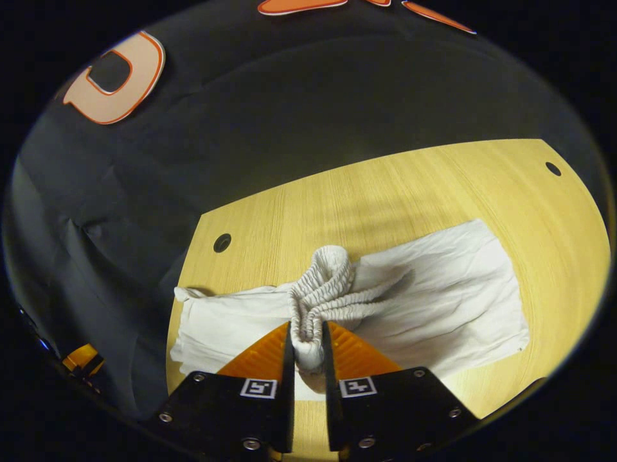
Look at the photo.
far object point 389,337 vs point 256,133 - point 256,133
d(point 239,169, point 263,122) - 5.9 in
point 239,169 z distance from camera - 17.6 in
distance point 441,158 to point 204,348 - 25.8 in
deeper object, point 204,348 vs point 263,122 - point 263,122
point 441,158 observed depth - 14.4 in
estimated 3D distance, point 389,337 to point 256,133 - 17.5 in
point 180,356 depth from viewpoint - 11.0 in
